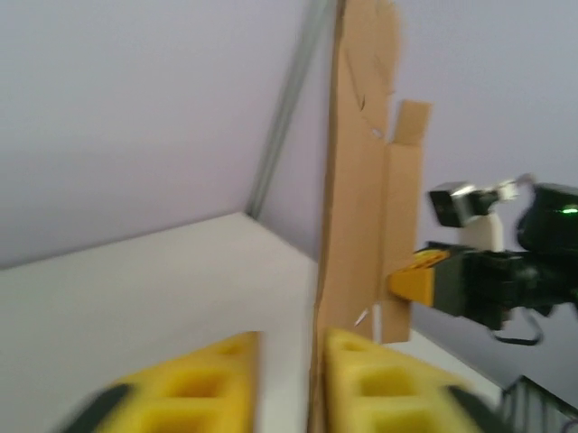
Which is the more distant of the surface at (156, 401) and the surface at (547, 48)? Answer: the surface at (547, 48)
Which sits further from the lens, the surface at (96, 124) or the surface at (220, 133)? Answer: the surface at (220, 133)
Given the surface at (35, 59) and the surface at (551, 207), return the one farther from the camera. Answer: the surface at (35, 59)
